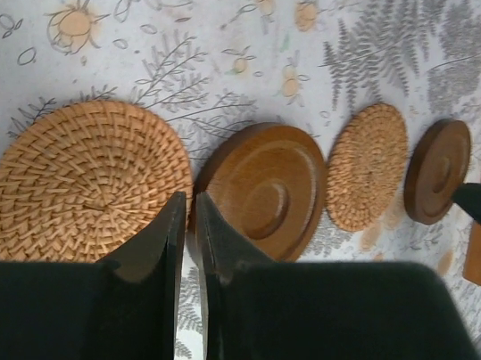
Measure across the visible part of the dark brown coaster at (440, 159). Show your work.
Physical span ≈ 10.4 cm
Edge pixels: (420, 222), (454, 120)
Span in pixels = sqrt((454 - 420)^2 + (222 - 120)^2) = 108 px
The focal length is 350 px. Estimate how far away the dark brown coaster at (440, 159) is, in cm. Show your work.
Depth = focal length * physical span / span in pixels = 350 * 10.4 / 108 = 33.7 cm
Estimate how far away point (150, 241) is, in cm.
9.0
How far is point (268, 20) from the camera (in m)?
0.195
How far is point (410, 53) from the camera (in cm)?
28.1
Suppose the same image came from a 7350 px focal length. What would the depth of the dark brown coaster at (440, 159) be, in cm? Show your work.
Depth = focal length * physical span / span in pixels = 7350 * 10.4 / 108 = 707.8 cm
